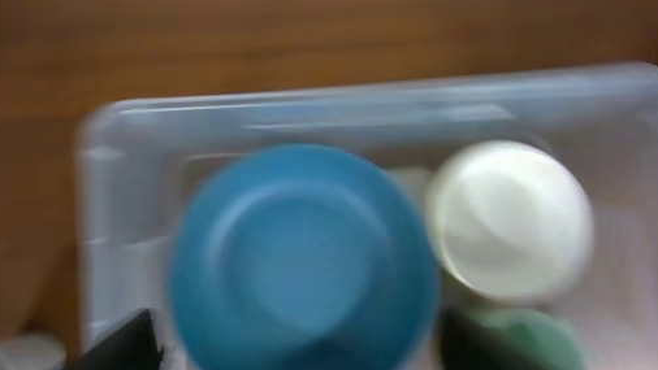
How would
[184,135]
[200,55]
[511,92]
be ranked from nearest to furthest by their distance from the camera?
[511,92] < [184,135] < [200,55]

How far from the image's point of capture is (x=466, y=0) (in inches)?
16.56

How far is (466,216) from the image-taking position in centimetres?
37.8

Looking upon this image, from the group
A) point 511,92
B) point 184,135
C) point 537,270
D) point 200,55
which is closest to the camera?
point 511,92

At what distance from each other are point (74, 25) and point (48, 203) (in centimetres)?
17.7

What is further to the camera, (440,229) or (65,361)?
(65,361)

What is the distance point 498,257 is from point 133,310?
297mm

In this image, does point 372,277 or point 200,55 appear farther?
point 200,55

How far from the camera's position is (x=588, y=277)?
40.3cm

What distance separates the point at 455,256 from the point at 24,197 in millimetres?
401

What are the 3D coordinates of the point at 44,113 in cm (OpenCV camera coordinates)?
(-27.6, -6.9, 39.0)

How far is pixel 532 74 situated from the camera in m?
0.417

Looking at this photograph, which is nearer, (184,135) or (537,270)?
(184,135)

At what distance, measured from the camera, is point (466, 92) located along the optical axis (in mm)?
273

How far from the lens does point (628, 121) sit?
0.318 metres

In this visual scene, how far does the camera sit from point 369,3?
41.5 centimetres

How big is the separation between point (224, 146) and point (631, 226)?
38.3 cm

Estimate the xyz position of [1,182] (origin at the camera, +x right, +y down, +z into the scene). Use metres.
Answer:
(-0.313, -0.002, 0.383)

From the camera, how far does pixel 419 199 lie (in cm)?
39.7

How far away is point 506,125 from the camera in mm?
355

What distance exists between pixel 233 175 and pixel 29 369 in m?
0.227

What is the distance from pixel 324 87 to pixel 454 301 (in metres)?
0.234

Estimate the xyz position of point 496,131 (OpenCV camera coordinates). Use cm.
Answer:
(14.3, -4.6, 37.1)
